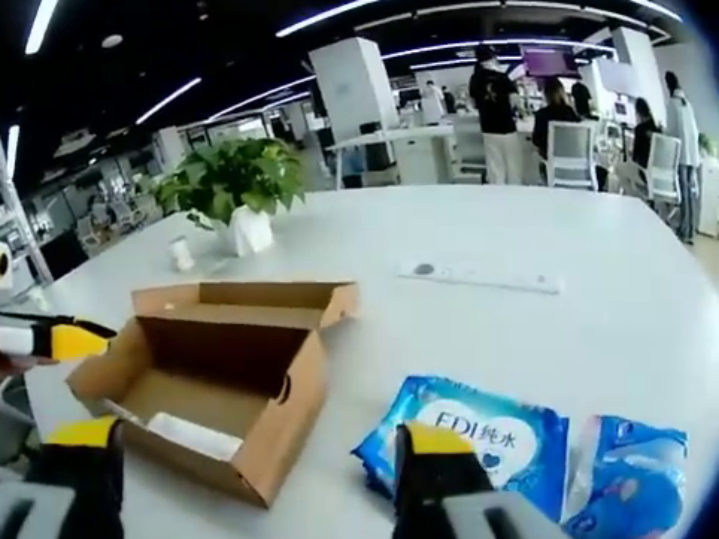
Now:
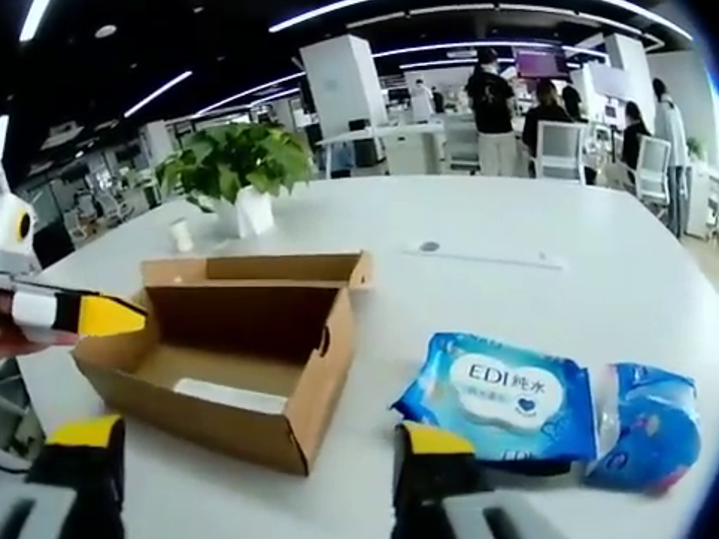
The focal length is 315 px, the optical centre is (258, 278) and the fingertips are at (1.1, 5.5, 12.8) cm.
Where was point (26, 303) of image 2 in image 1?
[7, 336]
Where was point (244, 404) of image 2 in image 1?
[200, 447]
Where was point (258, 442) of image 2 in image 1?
[220, 479]
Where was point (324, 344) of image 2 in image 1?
[285, 392]
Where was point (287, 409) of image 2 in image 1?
[235, 458]
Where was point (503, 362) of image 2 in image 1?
[475, 410]
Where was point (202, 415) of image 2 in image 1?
[171, 450]
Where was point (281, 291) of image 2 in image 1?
[255, 329]
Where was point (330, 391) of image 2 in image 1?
[295, 432]
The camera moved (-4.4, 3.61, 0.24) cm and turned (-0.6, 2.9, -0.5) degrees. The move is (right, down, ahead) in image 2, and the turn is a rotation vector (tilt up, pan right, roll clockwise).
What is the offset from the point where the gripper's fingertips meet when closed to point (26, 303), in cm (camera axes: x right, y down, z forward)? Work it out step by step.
Same point in image 1: (7, 336)
Lens distortion: too large to triangulate
Depth by eye ≈ 17.4 cm
Right of the camera ≈ -16.1 cm
Down from the camera ≈ 1.8 cm
From the fingertips = (right, down, depth) - fingertips = (-16.1, 1.8, 17.4) - (1.1, 5.5, 12.8) = (-17.2, -3.7, 4.6) cm
If I closed now, would that point be between the fingertips? no
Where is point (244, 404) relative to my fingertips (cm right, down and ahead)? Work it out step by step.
Same point in image 1: (200, 447)
Lens distortion: too large to triangulate
Depth by eye ≈ 22.9 cm
Right of the camera ≈ -1.1 cm
Down from the camera ≈ 9.7 cm
From the fingertips = (right, down, depth) - fingertips = (-1.1, 9.7, 22.9) - (1.1, 5.5, 12.8) = (-2.2, 4.2, 10.1) cm
If I closed now, would that point be between the fingertips? no
